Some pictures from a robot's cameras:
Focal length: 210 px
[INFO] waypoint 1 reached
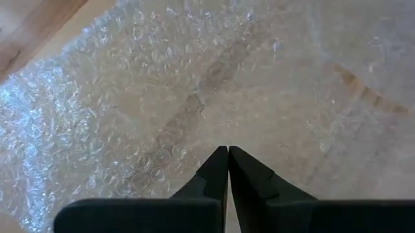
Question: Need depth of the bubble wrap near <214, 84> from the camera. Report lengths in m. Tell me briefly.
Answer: It's roughly 0.153 meters from the lens.

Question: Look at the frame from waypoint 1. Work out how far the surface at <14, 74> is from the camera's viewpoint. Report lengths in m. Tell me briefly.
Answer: Close to 0.137 meters.

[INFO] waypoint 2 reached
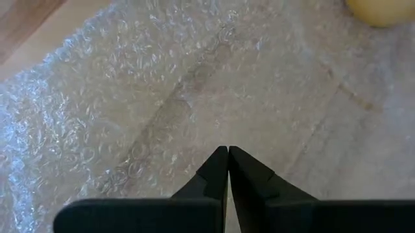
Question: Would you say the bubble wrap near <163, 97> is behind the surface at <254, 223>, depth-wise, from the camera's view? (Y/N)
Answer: Y

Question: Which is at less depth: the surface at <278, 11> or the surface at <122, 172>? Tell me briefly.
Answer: The closer one is the surface at <122, 172>.

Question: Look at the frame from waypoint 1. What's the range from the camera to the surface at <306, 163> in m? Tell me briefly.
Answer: It's roughly 0.153 meters from the lens.

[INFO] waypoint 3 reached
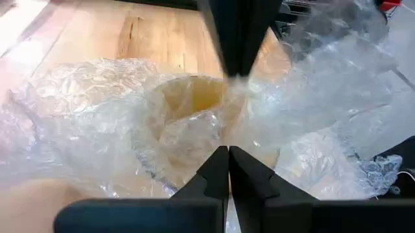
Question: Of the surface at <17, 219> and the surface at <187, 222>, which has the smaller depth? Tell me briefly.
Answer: The surface at <187, 222>, it seems.

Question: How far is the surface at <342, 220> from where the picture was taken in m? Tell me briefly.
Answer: 0.035 meters.

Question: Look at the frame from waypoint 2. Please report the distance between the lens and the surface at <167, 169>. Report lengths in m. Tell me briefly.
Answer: I'd say 0.144 meters.

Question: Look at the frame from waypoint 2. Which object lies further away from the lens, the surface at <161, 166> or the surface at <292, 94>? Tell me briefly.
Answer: The surface at <292, 94>, I'd say.

